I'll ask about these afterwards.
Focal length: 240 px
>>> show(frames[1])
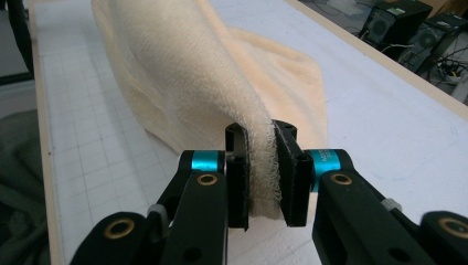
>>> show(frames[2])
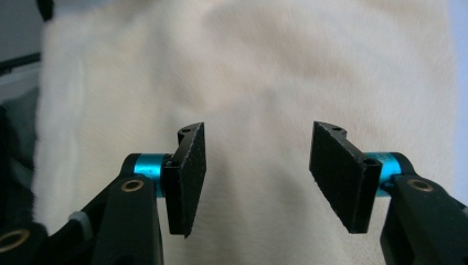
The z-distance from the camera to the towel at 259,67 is 22 centimetres.
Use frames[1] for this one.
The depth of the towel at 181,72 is 15 centimetres.
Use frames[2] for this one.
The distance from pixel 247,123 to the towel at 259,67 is 6 centimetres.
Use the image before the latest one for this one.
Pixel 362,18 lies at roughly 213 centimetres from the camera.
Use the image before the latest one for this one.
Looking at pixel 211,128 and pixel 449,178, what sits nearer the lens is pixel 211,128.
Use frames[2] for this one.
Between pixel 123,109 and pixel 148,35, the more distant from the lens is pixel 148,35.
